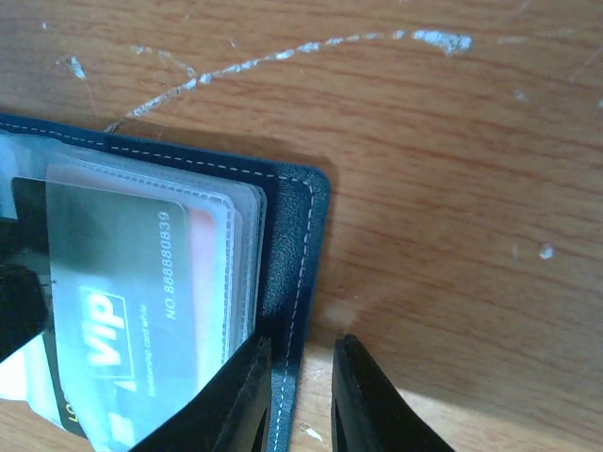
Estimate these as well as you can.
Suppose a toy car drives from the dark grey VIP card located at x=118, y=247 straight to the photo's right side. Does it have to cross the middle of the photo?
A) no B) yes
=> B)
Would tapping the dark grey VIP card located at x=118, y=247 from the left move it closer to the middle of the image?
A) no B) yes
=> B)
